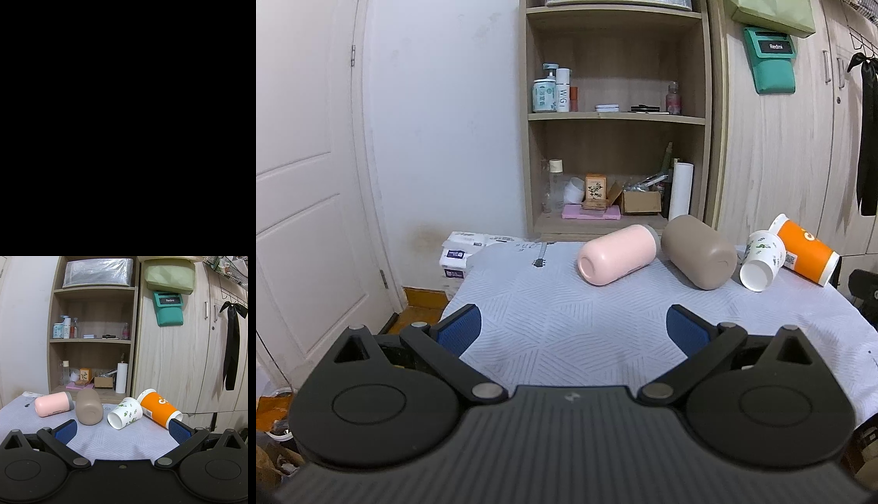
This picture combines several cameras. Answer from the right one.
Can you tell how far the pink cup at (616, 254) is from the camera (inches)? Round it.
14 inches or so.
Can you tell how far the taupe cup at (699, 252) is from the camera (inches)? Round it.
13 inches or so.
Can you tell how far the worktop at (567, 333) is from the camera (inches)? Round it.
11 inches or so.
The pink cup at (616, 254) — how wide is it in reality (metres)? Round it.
About 0.06 metres, judging by the image.
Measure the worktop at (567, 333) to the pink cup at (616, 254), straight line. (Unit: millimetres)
~125 millimetres
